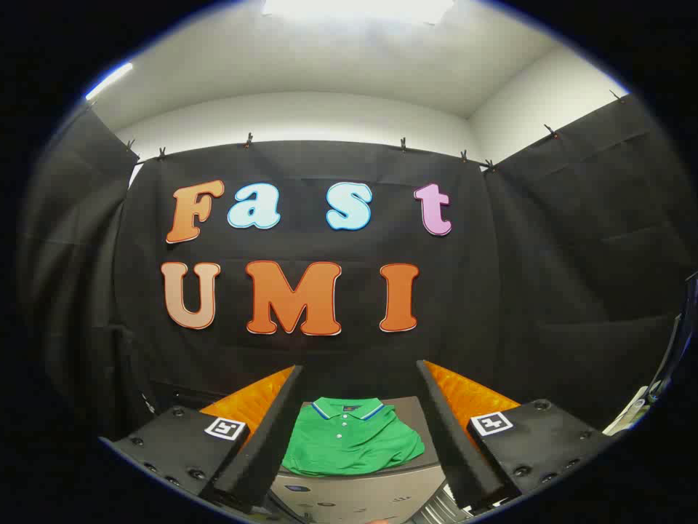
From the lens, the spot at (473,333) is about 978 mm away.
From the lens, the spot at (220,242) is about 892 mm away.
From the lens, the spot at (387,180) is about 1071 mm away.
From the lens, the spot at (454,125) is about 2018 mm away.
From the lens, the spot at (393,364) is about 914 mm away.
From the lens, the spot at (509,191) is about 1073 mm away.
